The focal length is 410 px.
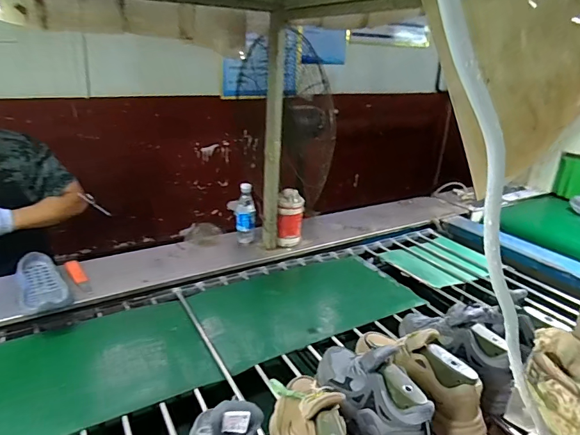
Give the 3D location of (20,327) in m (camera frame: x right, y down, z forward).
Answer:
(-0.641, 0.263, 0.984)

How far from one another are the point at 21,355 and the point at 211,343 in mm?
412

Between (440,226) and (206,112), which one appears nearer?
(440,226)

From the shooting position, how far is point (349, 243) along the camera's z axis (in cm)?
151.1

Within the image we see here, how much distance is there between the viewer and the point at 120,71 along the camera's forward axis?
6.851 feet

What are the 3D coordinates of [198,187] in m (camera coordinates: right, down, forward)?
(-0.569, -0.189, 2.562)

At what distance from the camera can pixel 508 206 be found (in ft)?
6.269

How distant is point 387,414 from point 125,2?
1033mm

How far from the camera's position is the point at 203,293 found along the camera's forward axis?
45.75 inches

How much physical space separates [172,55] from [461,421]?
84.54 inches

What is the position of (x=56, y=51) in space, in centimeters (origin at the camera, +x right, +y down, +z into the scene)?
(-108.2, -77.0, 191.6)

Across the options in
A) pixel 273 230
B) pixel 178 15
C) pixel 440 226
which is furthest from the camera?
pixel 440 226

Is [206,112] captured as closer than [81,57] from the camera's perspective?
No

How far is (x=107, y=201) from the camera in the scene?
2.295 meters

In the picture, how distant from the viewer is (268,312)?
1.193m

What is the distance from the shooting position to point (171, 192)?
8.155ft

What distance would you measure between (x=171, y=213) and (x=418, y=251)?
5.239 ft

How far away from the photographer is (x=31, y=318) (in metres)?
1.022

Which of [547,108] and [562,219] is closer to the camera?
[547,108]

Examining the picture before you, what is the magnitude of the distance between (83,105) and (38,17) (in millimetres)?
1283

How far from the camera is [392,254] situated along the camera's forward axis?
1466 mm

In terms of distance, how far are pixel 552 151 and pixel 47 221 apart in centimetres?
216.4

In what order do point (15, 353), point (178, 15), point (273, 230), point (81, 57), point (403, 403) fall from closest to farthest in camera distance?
point (403, 403) < point (15, 353) < point (178, 15) < point (273, 230) < point (81, 57)
